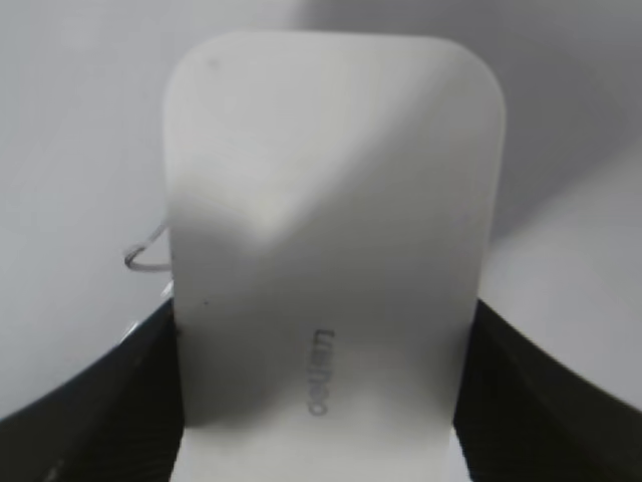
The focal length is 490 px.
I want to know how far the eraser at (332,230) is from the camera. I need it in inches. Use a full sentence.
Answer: In this image, the depth of the eraser at (332,230) is roughly 3.6 inches.
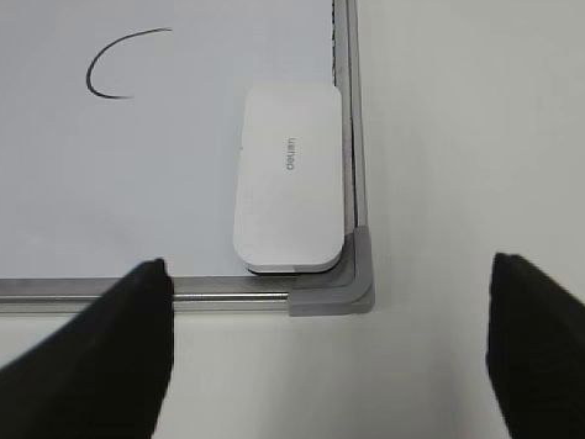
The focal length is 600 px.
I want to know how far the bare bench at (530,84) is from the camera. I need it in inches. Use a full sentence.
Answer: In this image, the depth of the bare bench at (530,84) is roughly 15.9 inches.
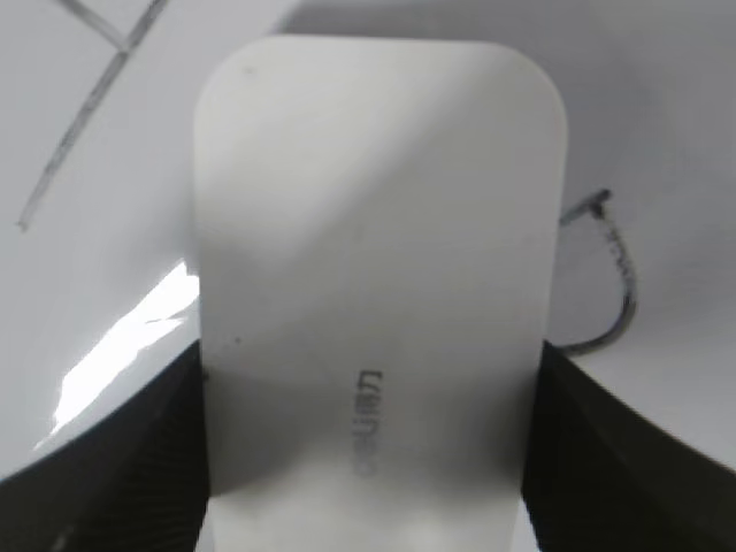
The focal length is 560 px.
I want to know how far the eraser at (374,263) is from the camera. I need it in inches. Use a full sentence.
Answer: In this image, the depth of the eraser at (374,263) is roughly 3.7 inches.
